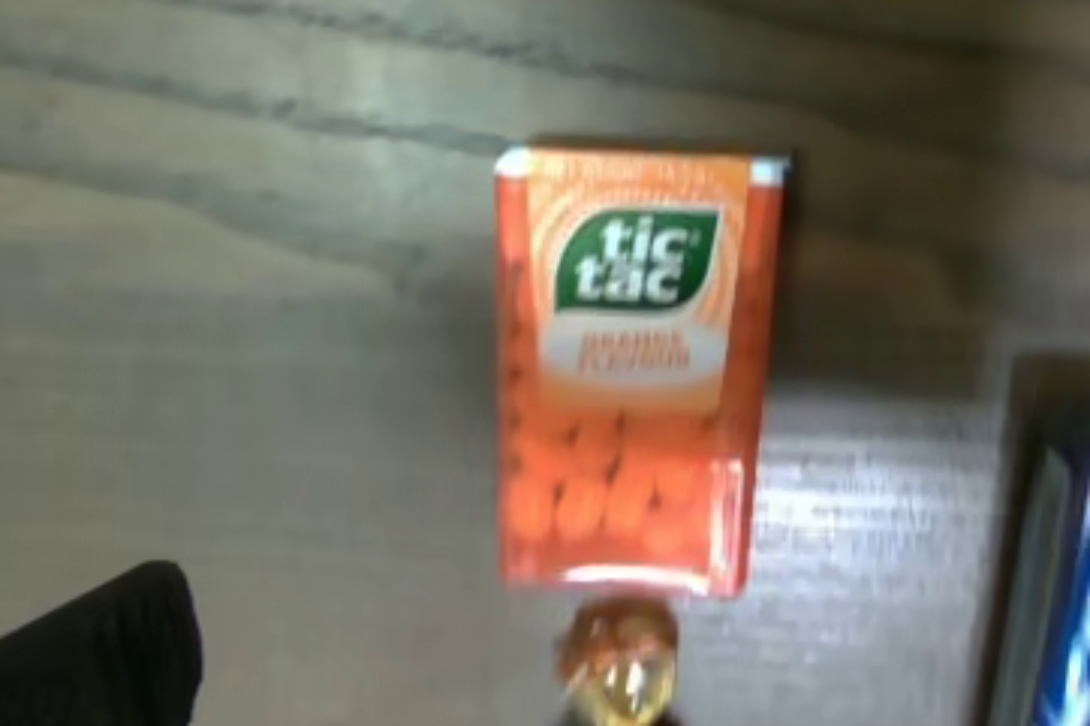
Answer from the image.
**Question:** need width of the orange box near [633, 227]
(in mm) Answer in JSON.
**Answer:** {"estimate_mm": 37}

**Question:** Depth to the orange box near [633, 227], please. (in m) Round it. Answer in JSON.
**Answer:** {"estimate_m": 0.13}

